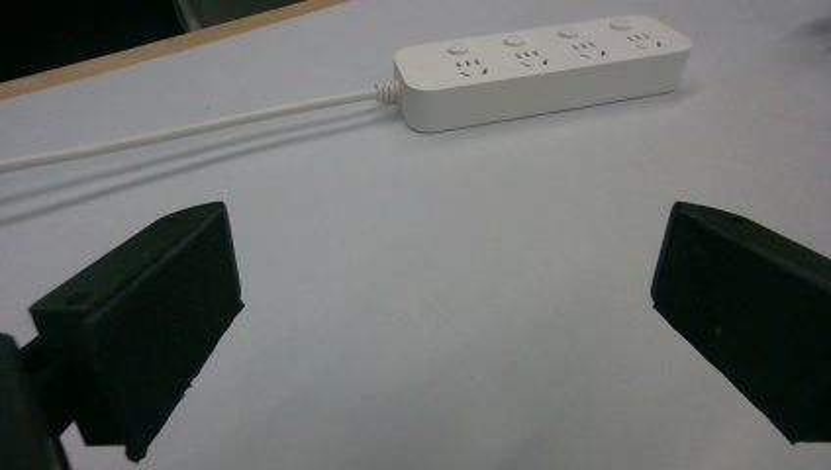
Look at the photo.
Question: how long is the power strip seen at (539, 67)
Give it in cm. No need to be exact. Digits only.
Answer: 20

